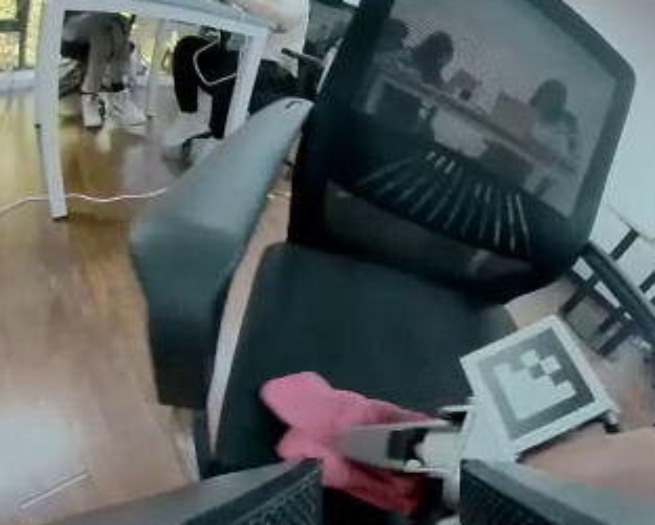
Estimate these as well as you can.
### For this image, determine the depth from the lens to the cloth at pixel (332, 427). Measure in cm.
~23 cm

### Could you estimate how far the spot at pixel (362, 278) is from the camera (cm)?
~48 cm

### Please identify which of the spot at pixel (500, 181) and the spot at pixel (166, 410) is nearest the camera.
The spot at pixel (500, 181)

